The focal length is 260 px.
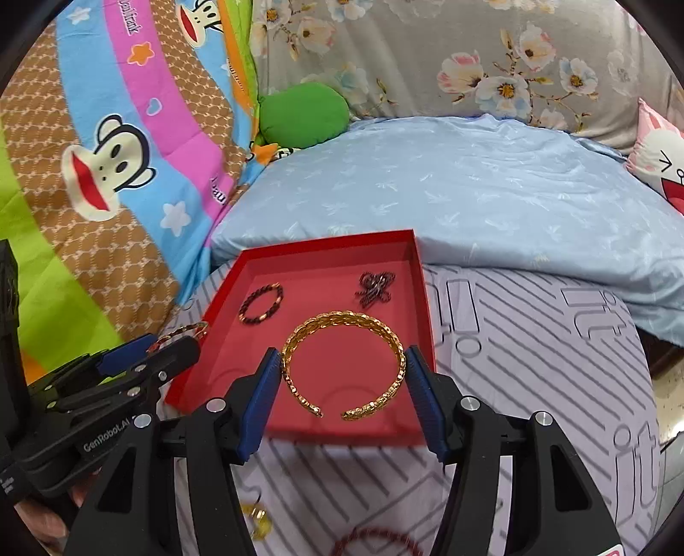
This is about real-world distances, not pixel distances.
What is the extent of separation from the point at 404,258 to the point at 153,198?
1.375 feet

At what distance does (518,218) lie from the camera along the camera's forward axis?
12.40 inches

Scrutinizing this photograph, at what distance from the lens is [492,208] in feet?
1.123

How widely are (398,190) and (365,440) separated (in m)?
0.390

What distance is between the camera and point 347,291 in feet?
1.070

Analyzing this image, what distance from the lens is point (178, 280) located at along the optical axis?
0.389 m

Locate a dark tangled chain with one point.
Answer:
(373, 289)

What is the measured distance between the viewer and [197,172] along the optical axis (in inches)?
17.04

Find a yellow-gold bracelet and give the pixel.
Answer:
[257, 520]

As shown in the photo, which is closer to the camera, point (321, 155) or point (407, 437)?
point (407, 437)

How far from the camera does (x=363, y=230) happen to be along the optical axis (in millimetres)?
354

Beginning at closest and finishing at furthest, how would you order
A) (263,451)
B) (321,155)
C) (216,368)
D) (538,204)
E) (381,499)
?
1. (381,499)
2. (263,451)
3. (216,368)
4. (538,204)
5. (321,155)

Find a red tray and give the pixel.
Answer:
[420, 291]

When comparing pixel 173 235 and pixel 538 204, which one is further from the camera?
pixel 173 235

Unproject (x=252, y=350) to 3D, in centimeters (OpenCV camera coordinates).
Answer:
(-10.4, 7.1, 28.7)

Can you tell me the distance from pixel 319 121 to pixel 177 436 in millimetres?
982

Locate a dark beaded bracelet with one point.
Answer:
[262, 303]

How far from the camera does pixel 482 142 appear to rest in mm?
595

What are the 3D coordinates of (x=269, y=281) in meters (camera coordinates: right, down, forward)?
(-0.105, -0.009, 0.371)

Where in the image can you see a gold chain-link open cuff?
(295,381)

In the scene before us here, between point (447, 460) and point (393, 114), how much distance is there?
3.616ft

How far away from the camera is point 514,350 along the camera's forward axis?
215mm
